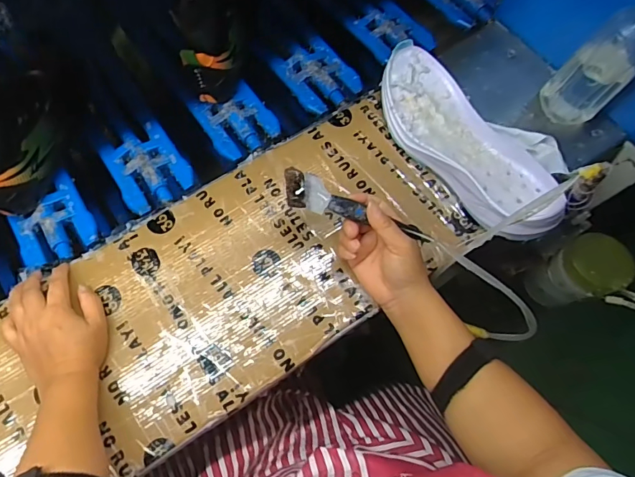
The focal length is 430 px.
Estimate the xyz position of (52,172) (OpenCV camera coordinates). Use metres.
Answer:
(-0.346, -0.086, 0.535)

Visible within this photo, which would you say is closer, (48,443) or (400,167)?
(48,443)

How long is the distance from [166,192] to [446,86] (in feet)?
1.27

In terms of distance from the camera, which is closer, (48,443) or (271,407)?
(48,443)

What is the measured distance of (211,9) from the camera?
53.5cm

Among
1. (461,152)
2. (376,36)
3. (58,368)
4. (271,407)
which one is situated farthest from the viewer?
(376,36)

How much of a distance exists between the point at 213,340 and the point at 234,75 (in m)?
0.36

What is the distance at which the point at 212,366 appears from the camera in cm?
44.9

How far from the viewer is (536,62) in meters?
0.63

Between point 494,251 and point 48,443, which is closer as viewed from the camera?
point 48,443

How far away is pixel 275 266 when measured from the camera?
0.49 meters

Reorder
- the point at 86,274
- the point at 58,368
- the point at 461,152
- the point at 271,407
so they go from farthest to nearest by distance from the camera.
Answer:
1. the point at 271,407
2. the point at 461,152
3. the point at 86,274
4. the point at 58,368

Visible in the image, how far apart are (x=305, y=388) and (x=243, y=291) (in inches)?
11.26

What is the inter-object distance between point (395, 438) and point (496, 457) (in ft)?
0.60

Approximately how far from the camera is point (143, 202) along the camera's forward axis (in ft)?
1.81

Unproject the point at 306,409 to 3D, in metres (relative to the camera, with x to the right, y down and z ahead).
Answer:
(-0.018, 0.257, 0.659)

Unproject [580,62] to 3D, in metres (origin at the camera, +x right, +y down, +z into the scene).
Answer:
(0.295, -0.200, 0.521)

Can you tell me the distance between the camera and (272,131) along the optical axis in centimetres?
59.8

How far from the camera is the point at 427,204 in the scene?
539 millimetres

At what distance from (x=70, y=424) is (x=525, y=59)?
695 millimetres

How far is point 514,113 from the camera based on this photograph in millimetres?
616

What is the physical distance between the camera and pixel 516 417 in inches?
16.20

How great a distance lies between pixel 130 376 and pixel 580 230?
59.7 centimetres
